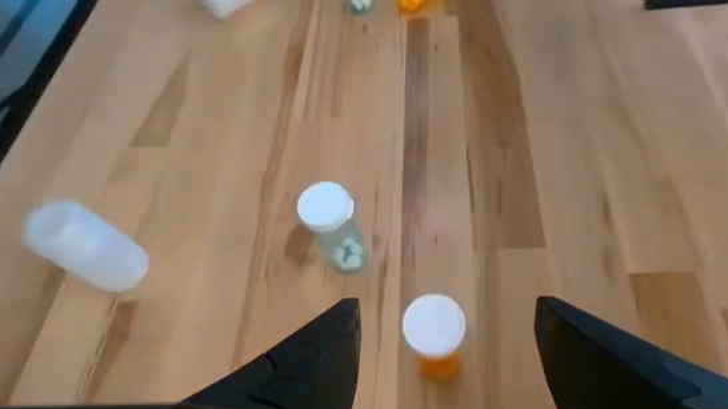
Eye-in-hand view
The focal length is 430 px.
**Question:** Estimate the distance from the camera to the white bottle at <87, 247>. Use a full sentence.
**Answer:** The depth of the white bottle at <87, 247> is 23.0 centimeters.

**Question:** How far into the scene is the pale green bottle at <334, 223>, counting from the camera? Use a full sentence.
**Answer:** The range from the camera to the pale green bottle at <334, 223> is 20.9 centimeters.

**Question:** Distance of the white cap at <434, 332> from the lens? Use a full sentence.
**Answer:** The estimated depth of the white cap at <434, 332> from the camera is 17.9 centimeters.

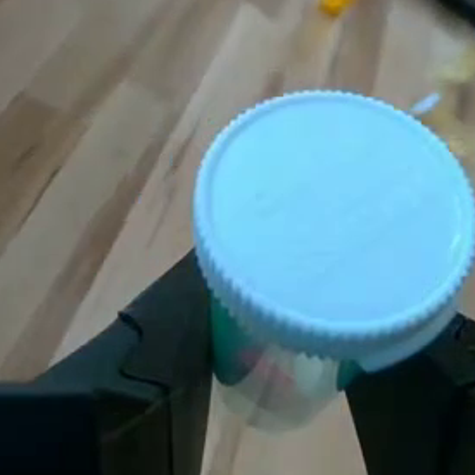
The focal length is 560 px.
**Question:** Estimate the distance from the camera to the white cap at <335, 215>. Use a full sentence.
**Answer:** The depth of the white cap at <335, 215> is 6.0 centimeters.

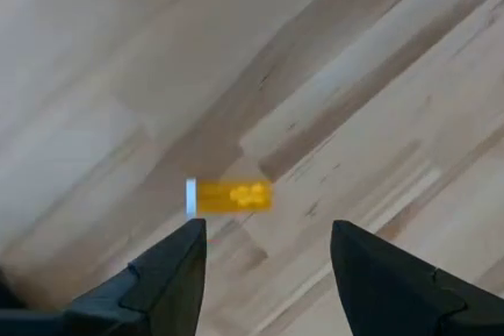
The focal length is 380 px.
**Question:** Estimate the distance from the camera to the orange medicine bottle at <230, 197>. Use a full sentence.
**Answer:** The depth of the orange medicine bottle at <230, 197> is 29.4 centimeters.

